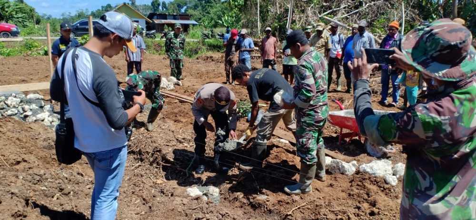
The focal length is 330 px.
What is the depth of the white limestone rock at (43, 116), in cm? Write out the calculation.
Edges: (35, 119), (49, 113)
Real span ≈ 30.7 cm
Apparent span = sqrt((49 - 35)^2 + (119 - 113)^2) = 15 px
Distance from the camera = focal length * real span / apparent span = 330 * 30.7 / 15 = 675.4 cm
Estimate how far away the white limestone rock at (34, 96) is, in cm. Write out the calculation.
Edges: (26, 96), (43, 96)
Real span ≈ 41.5 cm
Apparent span = 43 - 26 = 17 px
Distance from the camera = focal length * real span / apparent span = 330 * 41.5 / 17 = 805.6 cm
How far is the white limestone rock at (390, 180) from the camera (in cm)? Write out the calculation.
Edges: (383, 179), (397, 179)
Real span ≈ 18.2 cm
Apparent span = 397 - 383 = 14 px
Distance from the camera = focal length * real span / apparent span = 330 * 18.2 / 14 = 429.0 cm
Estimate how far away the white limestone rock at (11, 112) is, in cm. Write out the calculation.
Edges: (2, 113), (18, 111)
Real span ≈ 32.7 cm
Apparent span = sqrt((18 - 2)^2 + (113 - 111)^2) = 16 px
Distance from the camera = focal length * real span / apparent span = 330 * 32.7 / 16 = 674.4 cm
